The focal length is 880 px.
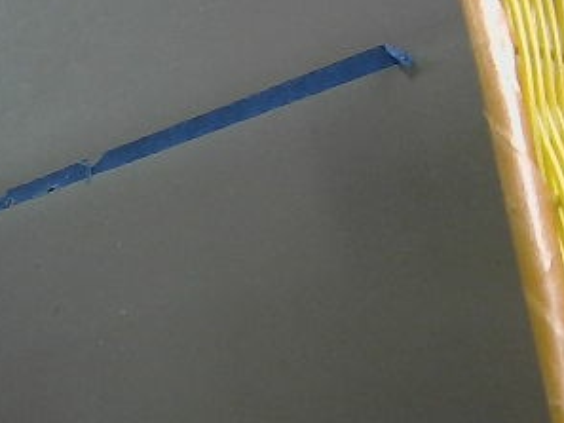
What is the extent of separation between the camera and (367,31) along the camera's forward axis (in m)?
0.361

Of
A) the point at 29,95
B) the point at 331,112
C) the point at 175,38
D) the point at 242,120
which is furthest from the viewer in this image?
the point at 29,95

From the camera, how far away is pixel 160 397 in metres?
0.418

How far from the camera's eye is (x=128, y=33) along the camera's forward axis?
0.444m

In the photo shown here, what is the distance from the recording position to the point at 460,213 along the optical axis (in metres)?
0.333

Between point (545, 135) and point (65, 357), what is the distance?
0.296 m

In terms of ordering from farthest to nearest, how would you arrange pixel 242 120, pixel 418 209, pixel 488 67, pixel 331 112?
pixel 242 120
pixel 331 112
pixel 418 209
pixel 488 67

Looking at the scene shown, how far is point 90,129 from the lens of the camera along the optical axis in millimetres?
456

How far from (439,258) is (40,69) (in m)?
0.262

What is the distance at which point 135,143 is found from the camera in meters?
0.437

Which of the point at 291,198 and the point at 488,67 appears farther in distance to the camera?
the point at 291,198

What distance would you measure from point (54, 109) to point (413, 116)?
21.9cm

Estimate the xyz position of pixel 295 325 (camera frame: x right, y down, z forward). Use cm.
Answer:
(0.6, 4.8, 37.5)

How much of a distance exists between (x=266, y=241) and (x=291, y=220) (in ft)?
0.053

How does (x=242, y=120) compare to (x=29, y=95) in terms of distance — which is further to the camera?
(x=29, y=95)

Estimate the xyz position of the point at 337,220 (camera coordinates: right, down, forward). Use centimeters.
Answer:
(2.3, 0.4, 36.5)

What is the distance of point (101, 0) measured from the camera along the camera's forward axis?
45.7 cm

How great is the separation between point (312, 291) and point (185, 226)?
0.254ft

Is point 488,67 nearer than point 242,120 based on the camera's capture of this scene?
Yes

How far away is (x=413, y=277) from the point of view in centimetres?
34.4

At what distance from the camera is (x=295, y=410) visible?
14.67 inches

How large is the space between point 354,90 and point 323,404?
130 millimetres

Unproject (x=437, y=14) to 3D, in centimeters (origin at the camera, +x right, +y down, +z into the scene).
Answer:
(6.1, -7.8, 34.2)
